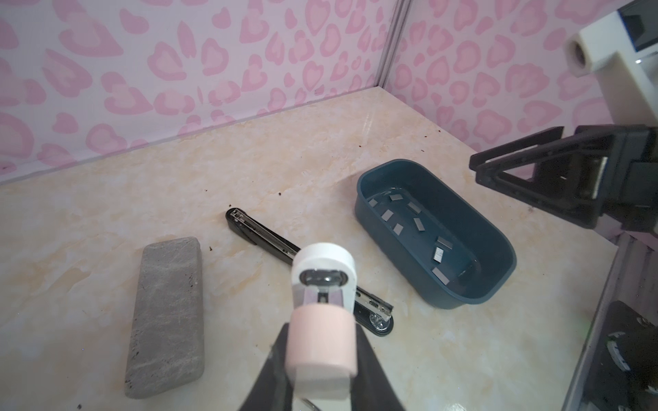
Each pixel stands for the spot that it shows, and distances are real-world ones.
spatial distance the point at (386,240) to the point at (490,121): 0.522 m
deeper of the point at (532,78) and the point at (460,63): the point at (460,63)
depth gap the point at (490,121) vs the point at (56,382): 0.390 m
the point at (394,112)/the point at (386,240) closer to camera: the point at (386,240)
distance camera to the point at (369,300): 0.307 m
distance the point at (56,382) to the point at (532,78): 0.938 m
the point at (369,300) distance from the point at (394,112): 0.561 m
